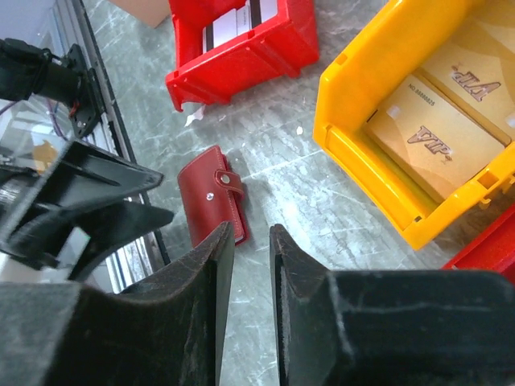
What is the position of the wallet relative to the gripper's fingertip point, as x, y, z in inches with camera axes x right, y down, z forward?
(-2.0, -0.7, 7.0)

